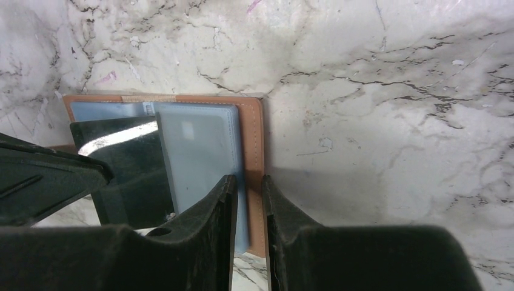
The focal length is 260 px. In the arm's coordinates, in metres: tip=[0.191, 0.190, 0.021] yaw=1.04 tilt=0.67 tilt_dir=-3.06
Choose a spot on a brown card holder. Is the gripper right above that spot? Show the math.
Brown card holder: pixel (248, 104)
Going straight down, the gripper lands at: (252, 177)
Gap right in the image: about -0.003 m
Gap up in the image: about 0.042 m
Image right, in the arm's axes = (cos(yaw), sin(yaw)) = (cos(1.04), sin(1.04)) = (0.506, 0.862)
Image up, in the arm's axes = (-sin(yaw), cos(yaw)) = (-0.862, 0.506)
Move = gap right * image right + gap up * image up = -0.003 * (0.506, 0.862) + 0.042 * (-0.862, 0.506) = (-0.038, 0.019) m
Target = tip + move = (0.191, 0.190) + (-0.038, 0.019) = (0.153, 0.209) m
Distance to move = sqrt((-0.038)^2 + 0.019^2) = 0.042 m
Lined up (within 0.02 m)? 0.042 >= 0.02, so no
